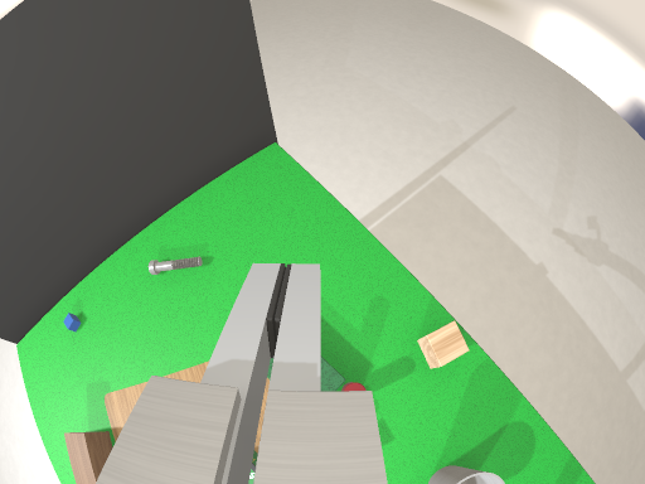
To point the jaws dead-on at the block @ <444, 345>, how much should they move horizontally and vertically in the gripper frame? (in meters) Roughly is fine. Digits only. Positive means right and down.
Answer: (0.17, 0.18)
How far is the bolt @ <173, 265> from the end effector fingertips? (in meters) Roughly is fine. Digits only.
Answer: 0.38
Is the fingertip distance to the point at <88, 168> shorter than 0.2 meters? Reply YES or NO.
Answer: NO
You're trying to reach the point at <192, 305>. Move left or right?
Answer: left
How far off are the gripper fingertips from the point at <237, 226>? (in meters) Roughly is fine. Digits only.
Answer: 0.38
